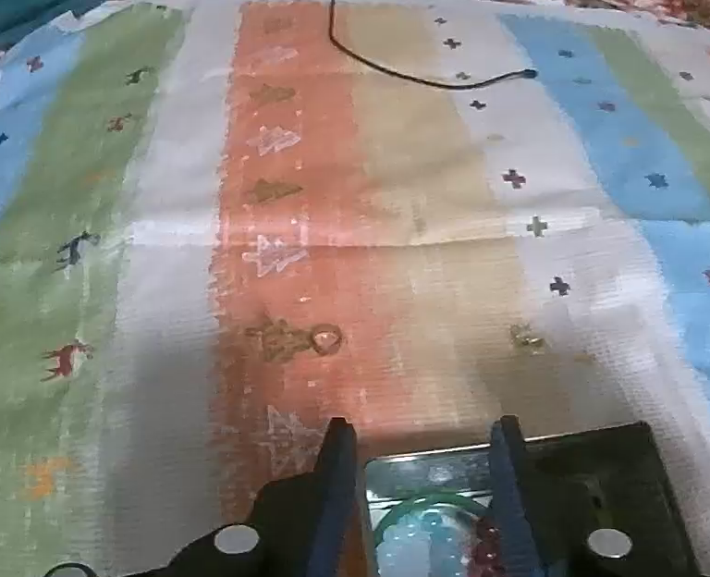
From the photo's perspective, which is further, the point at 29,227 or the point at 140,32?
the point at 140,32

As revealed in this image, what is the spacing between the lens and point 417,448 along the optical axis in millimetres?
298

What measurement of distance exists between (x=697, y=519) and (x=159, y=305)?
0.349m

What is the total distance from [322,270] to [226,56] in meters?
0.299

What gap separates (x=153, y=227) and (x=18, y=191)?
148mm

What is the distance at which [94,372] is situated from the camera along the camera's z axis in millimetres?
314

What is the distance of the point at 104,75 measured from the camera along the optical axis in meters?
0.516

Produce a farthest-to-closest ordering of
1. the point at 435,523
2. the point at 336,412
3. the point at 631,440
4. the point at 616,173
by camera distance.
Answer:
the point at 616,173, the point at 336,412, the point at 435,523, the point at 631,440

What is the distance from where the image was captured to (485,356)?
0.339m

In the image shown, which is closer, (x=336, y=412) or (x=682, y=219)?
(x=336, y=412)

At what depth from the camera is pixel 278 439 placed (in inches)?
11.40

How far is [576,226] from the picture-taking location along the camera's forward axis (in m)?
0.406

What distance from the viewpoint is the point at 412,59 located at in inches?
21.73

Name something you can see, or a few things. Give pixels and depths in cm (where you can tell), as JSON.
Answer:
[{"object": "small ring", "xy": [325, 339]}, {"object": "striped woven mat", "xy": [411, 262], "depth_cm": 38.3}, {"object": "black cable", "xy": [410, 78]}]

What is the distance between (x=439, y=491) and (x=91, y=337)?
0.744ft

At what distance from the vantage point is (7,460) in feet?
0.891

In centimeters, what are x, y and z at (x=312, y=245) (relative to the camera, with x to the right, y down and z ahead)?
(-2.9, -2.9, 38.5)

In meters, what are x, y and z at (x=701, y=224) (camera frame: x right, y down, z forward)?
(0.293, -0.057, 0.419)
